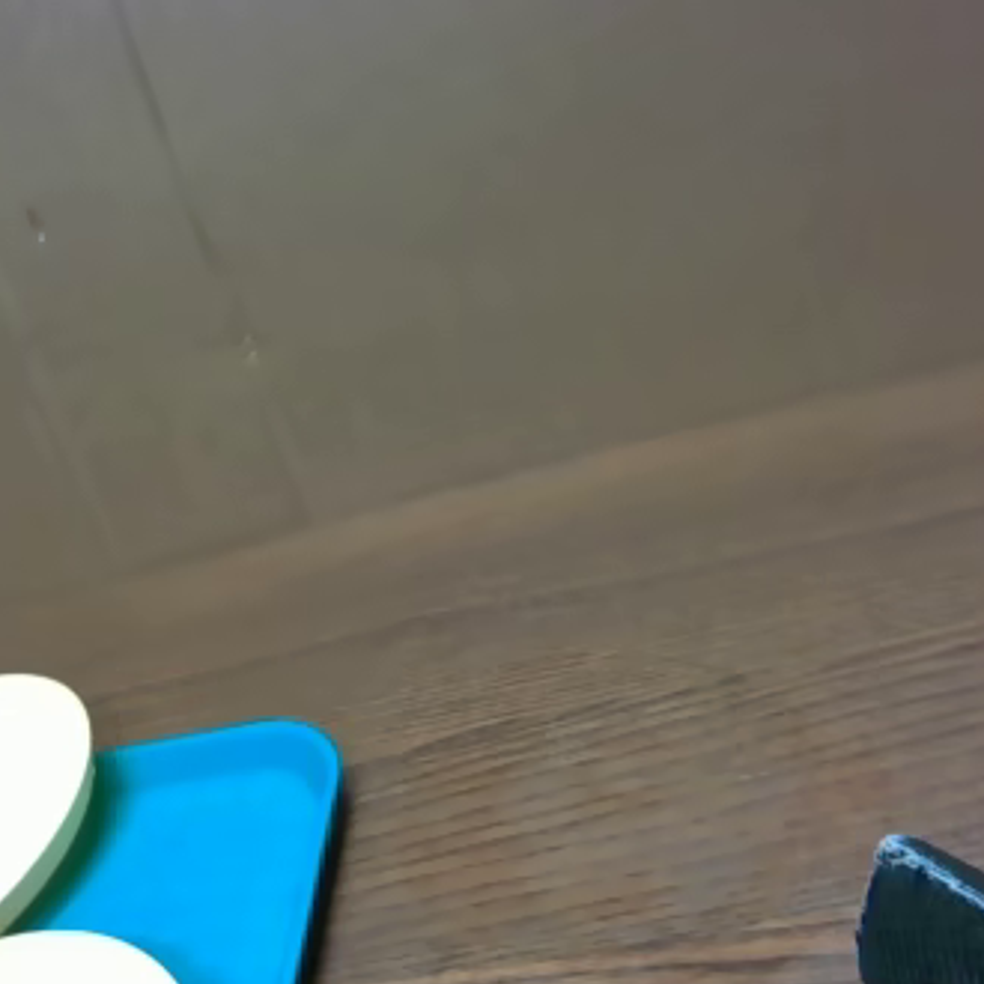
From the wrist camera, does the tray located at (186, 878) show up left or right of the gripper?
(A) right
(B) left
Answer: (B)
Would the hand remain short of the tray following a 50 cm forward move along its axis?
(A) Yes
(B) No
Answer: (B)
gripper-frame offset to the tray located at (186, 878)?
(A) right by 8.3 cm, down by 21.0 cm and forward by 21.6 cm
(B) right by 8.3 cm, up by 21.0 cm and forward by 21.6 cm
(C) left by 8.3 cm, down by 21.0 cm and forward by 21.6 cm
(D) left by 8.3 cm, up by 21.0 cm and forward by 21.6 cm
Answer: (C)
